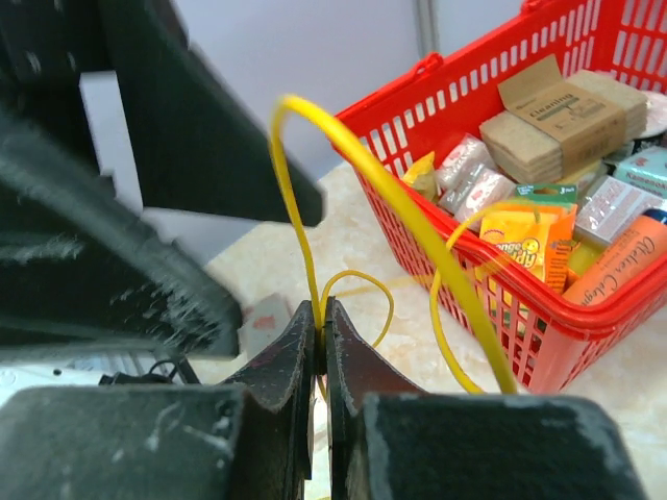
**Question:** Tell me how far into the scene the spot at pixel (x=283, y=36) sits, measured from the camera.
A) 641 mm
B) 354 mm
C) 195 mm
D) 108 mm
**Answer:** A

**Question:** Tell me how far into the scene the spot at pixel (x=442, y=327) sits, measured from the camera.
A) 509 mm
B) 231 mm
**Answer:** A

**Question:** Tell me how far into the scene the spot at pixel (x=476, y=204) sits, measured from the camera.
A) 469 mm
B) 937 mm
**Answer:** A

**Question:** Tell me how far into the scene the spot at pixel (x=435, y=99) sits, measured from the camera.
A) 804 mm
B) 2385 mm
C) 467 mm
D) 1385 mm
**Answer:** C

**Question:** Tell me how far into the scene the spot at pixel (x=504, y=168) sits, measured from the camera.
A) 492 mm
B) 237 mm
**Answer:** A

